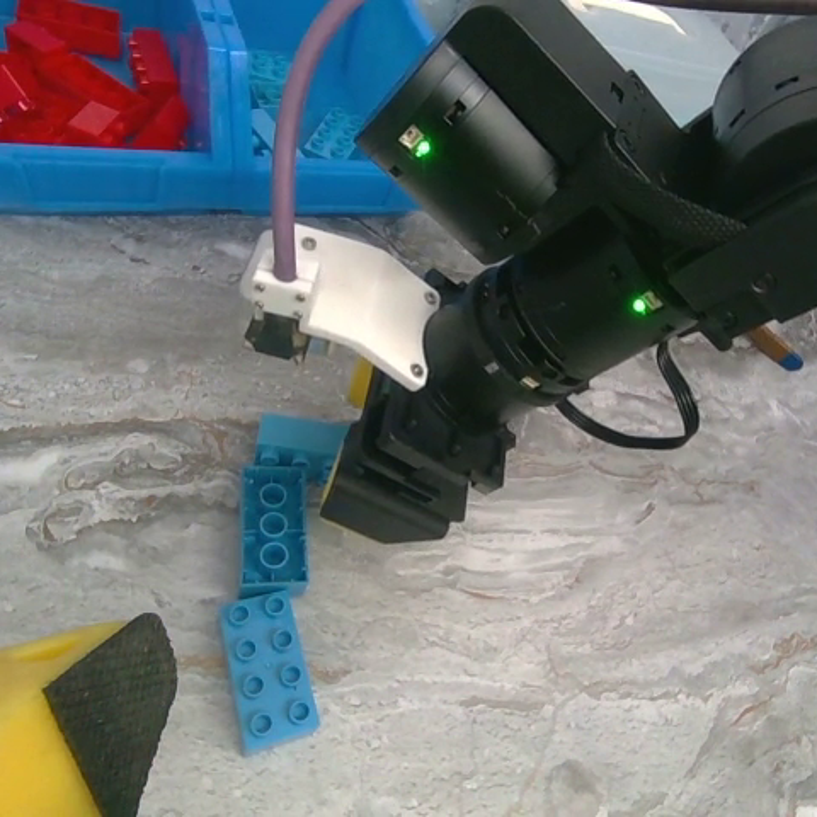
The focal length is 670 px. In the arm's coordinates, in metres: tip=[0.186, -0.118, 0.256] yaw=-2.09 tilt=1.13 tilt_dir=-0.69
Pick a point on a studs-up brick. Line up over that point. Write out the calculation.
Studs-up brick: pixel (269, 671)
Spot straight below the gripper: below the picture
Gap right in the picture ≈ -0.020 m
Gap up in the picture ≈ 0.058 m
Picture right, in the arm's axes = (cos(yaw), sin(yaw)) = (cos(-2.09), sin(-2.09)) = (-0.496, -0.868)
Picture up, in the arm's axes = (-sin(yaw), cos(yaw)) = (0.868, -0.496)
Move = gap right · picture right + gap up · picture up = -0.020 · (-0.496, -0.868) + 0.058 · (0.868, -0.496) = (0.060, -0.011) m
New position = tip + move = (0.186, -0.118) + (0.060, -0.011) = (0.246, -0.129) m
Distance to move = √(0.060² + (-0.011)²) = 0.061 m
Lined up to begin with (within 0.02 m)? 0.061 ≥ 0.02, so no
